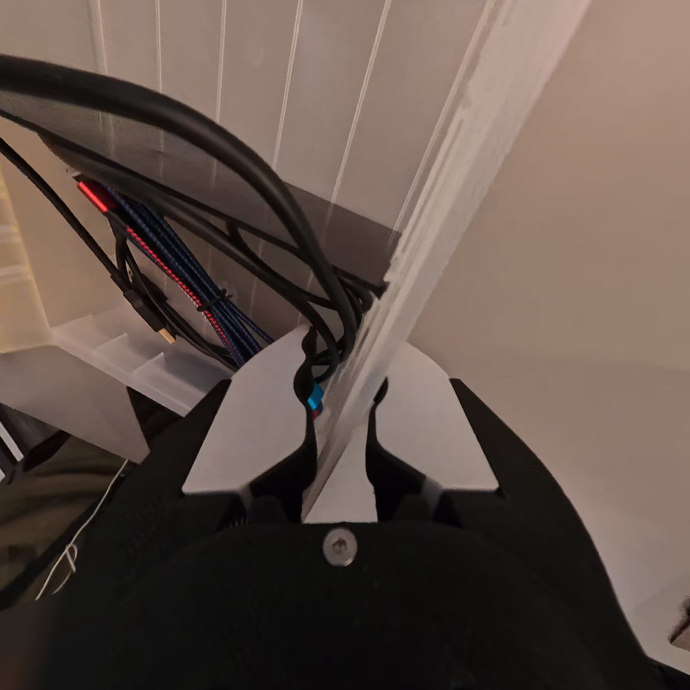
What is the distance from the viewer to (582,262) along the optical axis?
0.125 metres

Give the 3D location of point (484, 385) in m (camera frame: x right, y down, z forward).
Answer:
(0.080, 0.023, 0.167)

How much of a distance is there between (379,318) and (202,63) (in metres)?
0.153

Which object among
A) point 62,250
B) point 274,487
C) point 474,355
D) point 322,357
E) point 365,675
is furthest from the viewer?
point 62,250

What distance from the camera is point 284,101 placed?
0.132 m

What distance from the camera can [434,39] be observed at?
108 millimetres

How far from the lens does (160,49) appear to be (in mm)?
139

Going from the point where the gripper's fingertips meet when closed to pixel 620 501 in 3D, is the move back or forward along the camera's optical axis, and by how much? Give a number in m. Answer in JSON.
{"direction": "forward", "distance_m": 0.027}

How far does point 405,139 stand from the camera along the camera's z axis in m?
0.125

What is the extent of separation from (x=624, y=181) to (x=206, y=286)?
0.186 meters

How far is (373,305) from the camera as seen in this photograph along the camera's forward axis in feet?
0.374

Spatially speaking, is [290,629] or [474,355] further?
[474,355]

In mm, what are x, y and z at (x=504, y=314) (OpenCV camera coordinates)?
(80, -15, 145)

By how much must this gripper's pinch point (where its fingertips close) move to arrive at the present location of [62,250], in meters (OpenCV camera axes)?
(-0.180, -0.054, 0.040)

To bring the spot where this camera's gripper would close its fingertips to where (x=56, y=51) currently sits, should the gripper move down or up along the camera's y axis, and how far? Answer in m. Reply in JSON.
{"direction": "up", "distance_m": 0.150}

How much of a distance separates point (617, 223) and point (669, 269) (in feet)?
0.093

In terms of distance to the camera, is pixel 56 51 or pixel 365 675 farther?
pixel 56 51

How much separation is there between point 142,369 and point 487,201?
0.745ft

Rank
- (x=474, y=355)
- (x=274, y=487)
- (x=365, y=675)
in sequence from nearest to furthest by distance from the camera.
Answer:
(x=365, y=675)
(x=274, y=487)
(x=474, y=355)

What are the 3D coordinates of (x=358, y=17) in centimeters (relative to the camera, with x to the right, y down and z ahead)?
(0.5, -12.6, 11.2)

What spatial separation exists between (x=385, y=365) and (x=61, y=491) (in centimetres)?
58.4

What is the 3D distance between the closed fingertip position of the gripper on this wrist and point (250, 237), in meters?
0.075

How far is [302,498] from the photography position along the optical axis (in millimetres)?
120

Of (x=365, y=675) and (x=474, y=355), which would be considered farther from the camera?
(x=474, y=355)

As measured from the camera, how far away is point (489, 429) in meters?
0.077

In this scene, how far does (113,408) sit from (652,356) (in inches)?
17.62

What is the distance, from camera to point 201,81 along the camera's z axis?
14.0 cm
